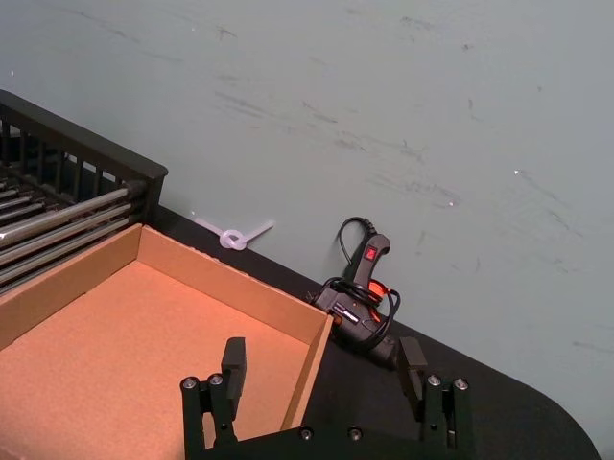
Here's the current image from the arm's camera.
> What's the depth to the brown box at column 97, row 335?
Around 277 mm
> Compute the depth of the spot at pixel column 505, row 426 in camera coordinates.
Around 348 mm
> camera to the spot at pixel column 240, row 283 distance pls
Around 345 mm
> Quick one: depth of the spot at pixel column 182, row 373?
Around 276 mm
> For this image, determine the depth of the spot at pixel column 316, row 50.
Around 354 mm
> Give me the range from the camera to the spot at pixel column 195, row 228.
Around 454 mm
